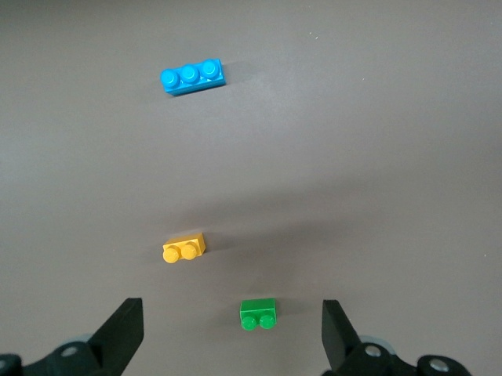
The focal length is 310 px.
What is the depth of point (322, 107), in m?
0.510
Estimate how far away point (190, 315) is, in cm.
58.0
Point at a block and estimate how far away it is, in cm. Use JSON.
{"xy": [199, 76], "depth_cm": 46.5}
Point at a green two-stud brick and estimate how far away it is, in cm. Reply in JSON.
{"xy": [256, 311], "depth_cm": 53.5}
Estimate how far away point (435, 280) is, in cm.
55.4
